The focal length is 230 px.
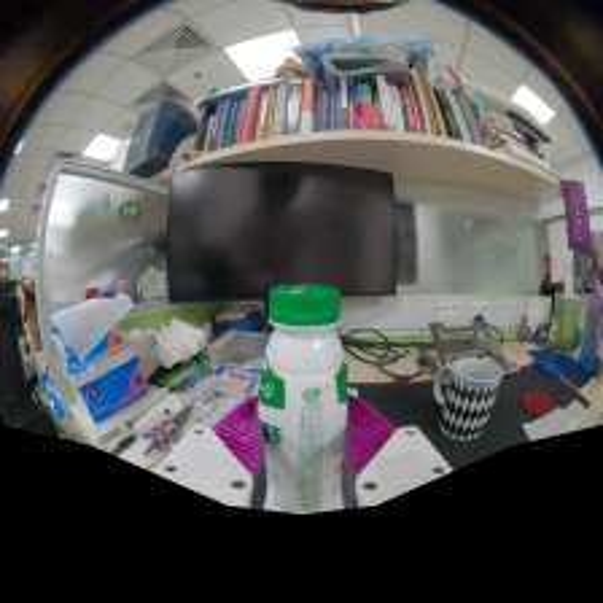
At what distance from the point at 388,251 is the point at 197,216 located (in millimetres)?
466

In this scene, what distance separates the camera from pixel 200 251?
0.497 metres

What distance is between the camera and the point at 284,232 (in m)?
0.515

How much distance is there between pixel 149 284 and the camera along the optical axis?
44.4cm

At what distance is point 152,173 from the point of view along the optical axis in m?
0.477

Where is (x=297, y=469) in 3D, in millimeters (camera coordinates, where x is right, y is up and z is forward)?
(-3, -94, 105)

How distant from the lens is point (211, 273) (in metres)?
0.510

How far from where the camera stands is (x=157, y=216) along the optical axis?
44.9 cm

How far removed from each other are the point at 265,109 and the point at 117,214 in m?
0.446

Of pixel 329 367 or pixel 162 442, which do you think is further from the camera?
pixel 162 442

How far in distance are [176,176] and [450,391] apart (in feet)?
2.258

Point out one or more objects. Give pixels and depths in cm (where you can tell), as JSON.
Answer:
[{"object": "white plastic bottle", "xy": [305, 405], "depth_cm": 10.2}, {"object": "cluttered white desk", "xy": [405, 445]}, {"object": "large dark monitor", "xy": [281, 232], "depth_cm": 51.5}, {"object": "black-and-white patterned cup", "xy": [469, 397], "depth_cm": 20.7}]

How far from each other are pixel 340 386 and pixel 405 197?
632 millimetres

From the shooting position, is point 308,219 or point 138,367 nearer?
point 138,367

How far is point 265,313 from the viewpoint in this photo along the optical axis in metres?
0.658

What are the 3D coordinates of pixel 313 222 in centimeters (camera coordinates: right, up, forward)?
(2.4, 17.9, 51.8)

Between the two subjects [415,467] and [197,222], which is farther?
[197,222]

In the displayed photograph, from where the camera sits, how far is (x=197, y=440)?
8.1 cm
